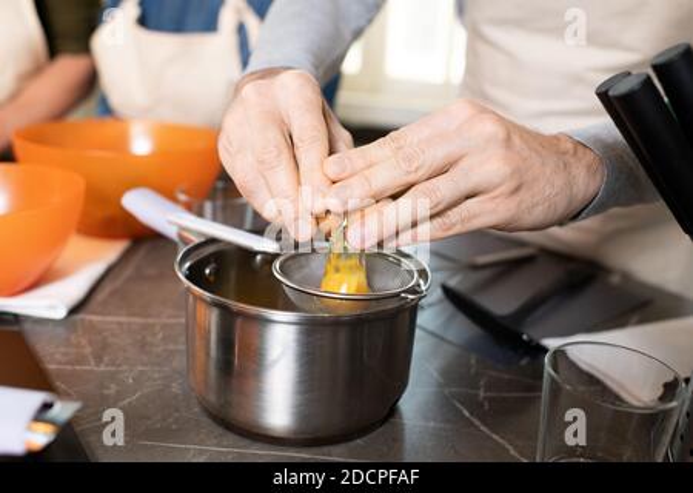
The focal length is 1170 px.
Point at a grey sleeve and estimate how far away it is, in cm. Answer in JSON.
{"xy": [616, 170], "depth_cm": 83.6}
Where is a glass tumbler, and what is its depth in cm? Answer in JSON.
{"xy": [607, 405], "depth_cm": 72.4}
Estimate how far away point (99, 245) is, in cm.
112.1
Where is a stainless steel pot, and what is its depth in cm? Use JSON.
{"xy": [287, 352], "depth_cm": 76.0}
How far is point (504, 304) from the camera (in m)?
1.001
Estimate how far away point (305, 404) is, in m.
0.776
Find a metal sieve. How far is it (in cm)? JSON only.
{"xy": [376, 267], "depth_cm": 87.3}
